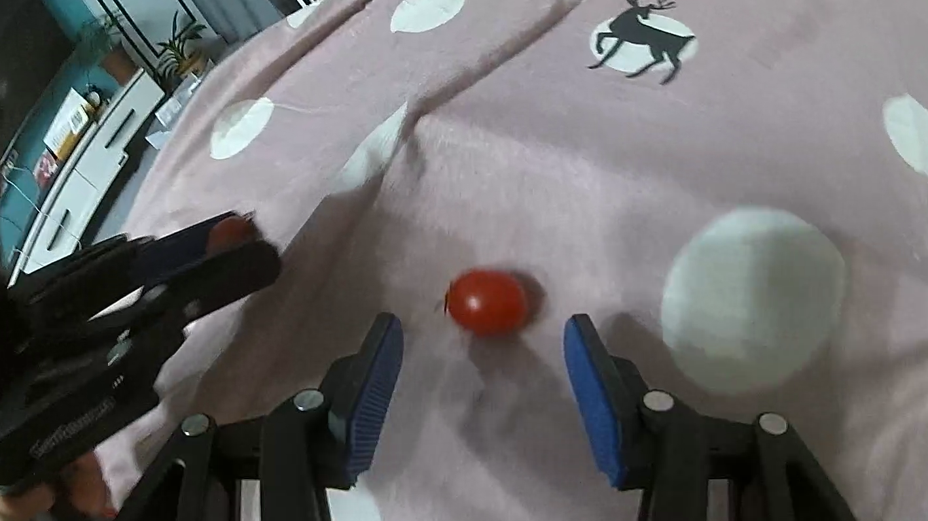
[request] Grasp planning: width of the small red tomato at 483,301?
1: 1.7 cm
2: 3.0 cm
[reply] 2: 3.0 cm
